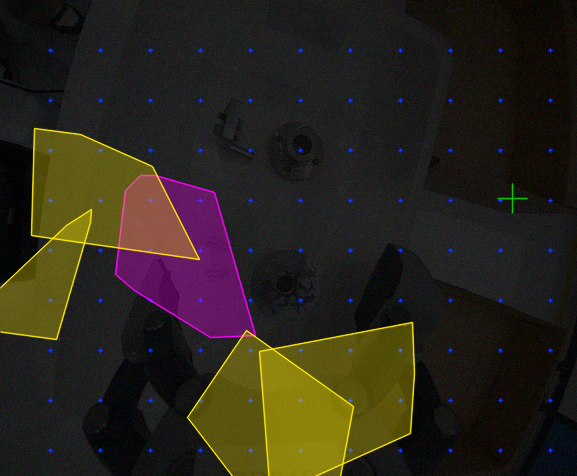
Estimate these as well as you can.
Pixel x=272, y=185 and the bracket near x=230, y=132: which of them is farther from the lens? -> pixel x=272, y=185
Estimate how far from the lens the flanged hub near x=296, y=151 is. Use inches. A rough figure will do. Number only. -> 8
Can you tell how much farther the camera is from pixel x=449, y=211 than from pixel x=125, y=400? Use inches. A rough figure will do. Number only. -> 8
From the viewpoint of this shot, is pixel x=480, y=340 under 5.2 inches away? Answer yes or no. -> no
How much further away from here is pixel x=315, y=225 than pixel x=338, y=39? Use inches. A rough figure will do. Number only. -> 3
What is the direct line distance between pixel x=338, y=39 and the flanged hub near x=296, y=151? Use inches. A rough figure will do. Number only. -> 4
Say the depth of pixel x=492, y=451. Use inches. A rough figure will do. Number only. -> 10
